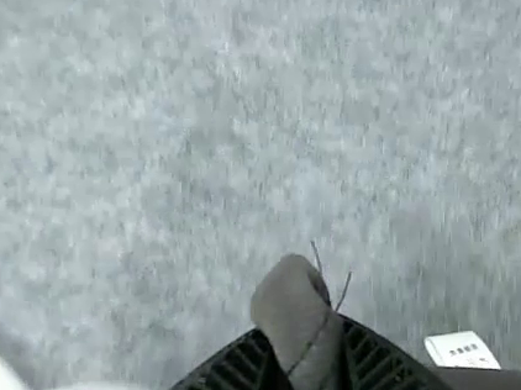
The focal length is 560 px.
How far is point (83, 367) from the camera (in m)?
0.191
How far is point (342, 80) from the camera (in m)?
0.221
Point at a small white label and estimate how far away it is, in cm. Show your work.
Pixel: (456, 348)
Edges: (424, 347), (490, 350)
Span in pixels = √((490 − 424)² + (350 − 347)²) = 66 px
Actual span ≈ 2.2 cm
Distance from the camera = focal length × actual span ÷ span in pixels = 560 × 2.2 ÷ 66 = 18.7 cm
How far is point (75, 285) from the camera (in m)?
0.198
